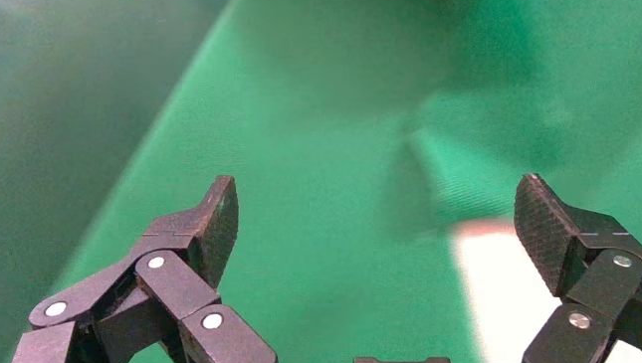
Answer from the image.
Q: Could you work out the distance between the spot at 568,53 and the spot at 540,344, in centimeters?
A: 19.8
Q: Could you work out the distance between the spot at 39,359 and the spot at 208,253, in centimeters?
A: 5.0
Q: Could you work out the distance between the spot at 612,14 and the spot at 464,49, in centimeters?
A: 7.9
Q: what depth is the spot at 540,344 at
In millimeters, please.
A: 77
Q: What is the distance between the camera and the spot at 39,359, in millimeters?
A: 83
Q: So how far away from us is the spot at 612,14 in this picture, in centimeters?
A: 21.5
